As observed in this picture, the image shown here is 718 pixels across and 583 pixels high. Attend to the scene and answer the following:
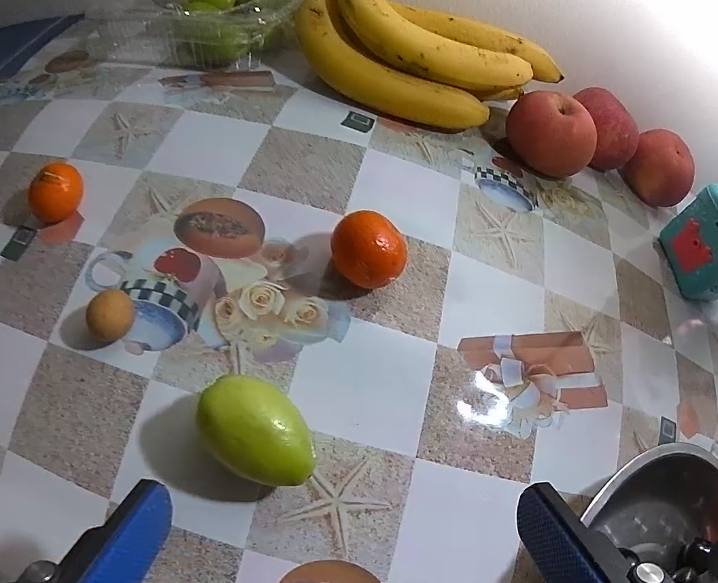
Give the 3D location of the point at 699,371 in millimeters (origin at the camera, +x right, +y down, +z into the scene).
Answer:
(282, 50, 255)

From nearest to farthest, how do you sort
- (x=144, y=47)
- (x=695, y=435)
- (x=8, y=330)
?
(x=8, y=330) → (x=695, y=435) → (x=144, y=47)

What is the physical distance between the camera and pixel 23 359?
0.546ft

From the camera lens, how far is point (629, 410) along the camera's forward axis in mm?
221

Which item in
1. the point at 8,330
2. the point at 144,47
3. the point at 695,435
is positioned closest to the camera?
the point at 8,330

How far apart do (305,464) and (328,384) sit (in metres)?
0.049

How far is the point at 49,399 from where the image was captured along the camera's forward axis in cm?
16.1

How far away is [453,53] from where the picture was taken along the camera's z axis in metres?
0.262

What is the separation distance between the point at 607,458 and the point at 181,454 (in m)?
0.234

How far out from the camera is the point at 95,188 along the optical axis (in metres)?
0.223

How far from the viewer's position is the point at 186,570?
0.139m

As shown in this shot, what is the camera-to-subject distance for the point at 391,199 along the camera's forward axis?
0.837 ft

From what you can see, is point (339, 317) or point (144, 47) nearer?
point (339, 317)

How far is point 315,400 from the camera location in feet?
0.621

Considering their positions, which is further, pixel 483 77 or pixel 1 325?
pixel 483 77

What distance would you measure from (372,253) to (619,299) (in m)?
0.194

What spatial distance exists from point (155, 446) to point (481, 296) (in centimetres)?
19.0

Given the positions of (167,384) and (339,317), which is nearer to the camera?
(167,384)

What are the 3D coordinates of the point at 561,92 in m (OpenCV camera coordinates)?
(0.205, -0.212, 0.358)

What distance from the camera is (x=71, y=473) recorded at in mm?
147

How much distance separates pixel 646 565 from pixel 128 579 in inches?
4.58

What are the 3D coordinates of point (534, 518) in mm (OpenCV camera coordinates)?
(48, 58, 92)

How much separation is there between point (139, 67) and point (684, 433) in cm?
52.1
